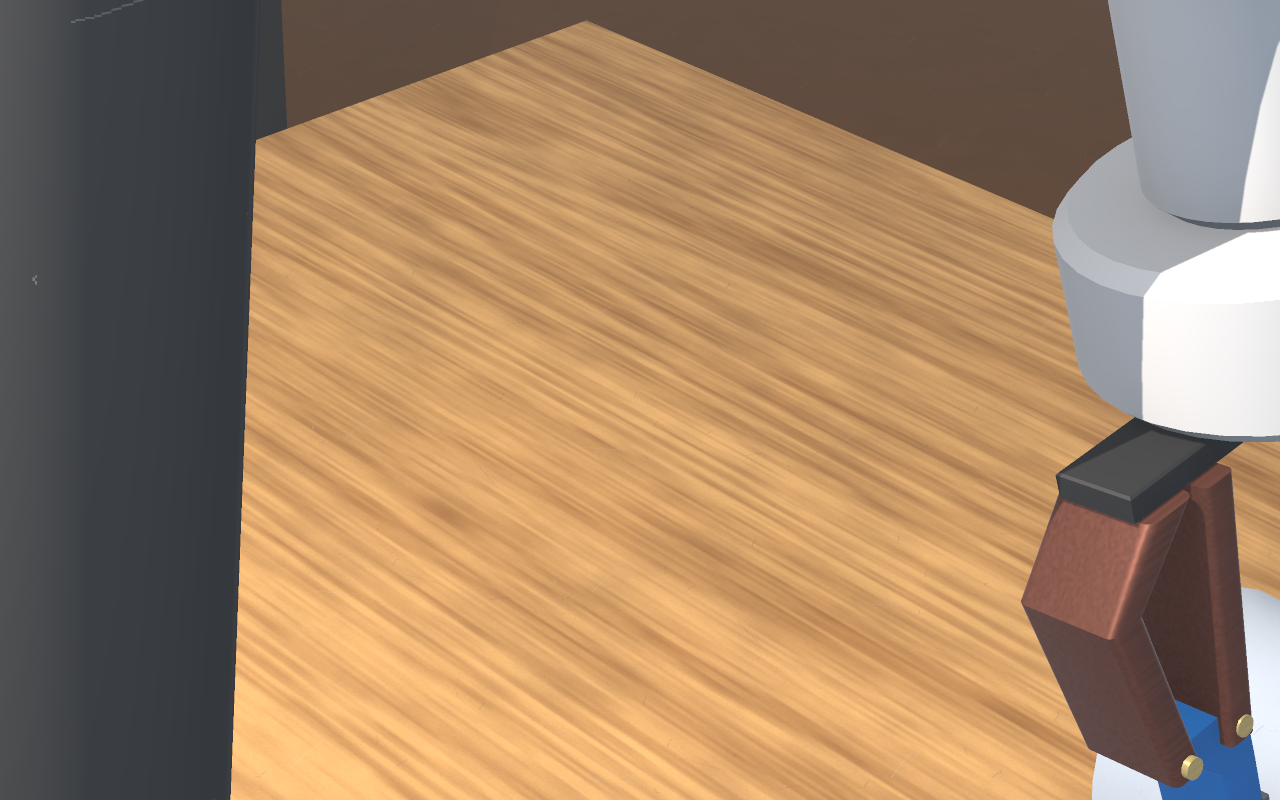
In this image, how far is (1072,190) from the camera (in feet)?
1.46

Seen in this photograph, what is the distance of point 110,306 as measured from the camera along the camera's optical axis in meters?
0.32

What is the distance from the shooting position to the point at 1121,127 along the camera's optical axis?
3.28 meters

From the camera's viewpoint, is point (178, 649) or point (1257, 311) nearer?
point (178, 649)

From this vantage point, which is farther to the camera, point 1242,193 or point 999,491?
point 999,491

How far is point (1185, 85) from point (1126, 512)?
76 millimetres

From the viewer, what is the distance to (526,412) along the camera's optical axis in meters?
1.03

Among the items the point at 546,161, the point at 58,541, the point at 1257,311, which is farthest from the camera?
the point at 546,161

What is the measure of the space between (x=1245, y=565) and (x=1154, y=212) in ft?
1.82

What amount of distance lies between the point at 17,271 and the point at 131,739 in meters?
0.09

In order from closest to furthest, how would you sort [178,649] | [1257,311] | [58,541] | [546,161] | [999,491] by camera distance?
[58,541], [178,649], [1257,311], [999,491], [546,161]

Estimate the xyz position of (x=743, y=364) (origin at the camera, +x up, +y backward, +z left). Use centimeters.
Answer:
(1.7, -106.8, -4.8)

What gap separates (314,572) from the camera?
3.015 ft

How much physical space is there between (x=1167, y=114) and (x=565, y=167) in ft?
2.76

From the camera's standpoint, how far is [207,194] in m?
0.32

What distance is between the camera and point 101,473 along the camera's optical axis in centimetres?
33.2

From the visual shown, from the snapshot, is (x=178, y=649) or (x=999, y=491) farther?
(x=999, y=491)

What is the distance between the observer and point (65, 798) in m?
0.36

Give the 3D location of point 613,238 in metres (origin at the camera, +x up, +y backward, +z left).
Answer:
(0.082, -1.168, 0.013)

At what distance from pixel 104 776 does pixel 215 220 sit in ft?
0.31

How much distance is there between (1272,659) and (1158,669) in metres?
0.09

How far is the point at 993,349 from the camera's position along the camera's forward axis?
3.574 feet

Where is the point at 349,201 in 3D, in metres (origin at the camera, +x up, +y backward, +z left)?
(0.103, -1.191, 0.151)
